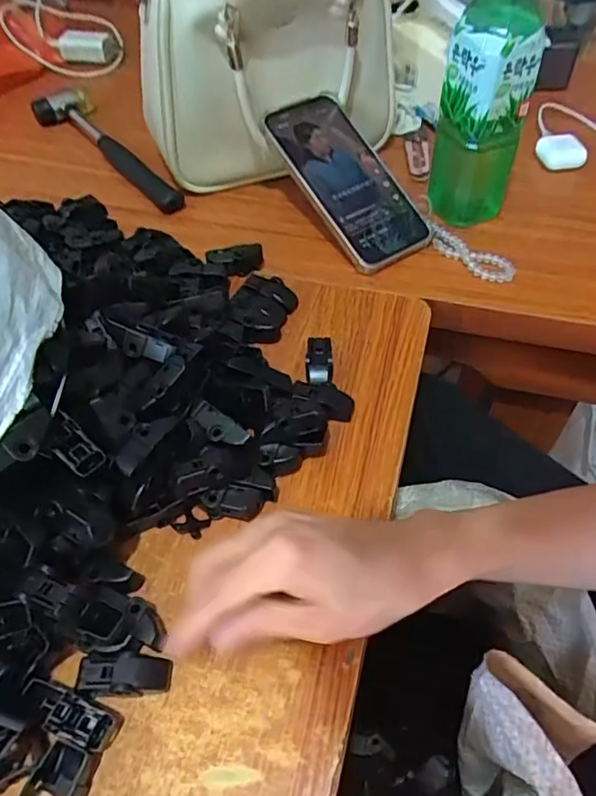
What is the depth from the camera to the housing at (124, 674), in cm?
29.4
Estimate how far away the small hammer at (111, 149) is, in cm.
58.0
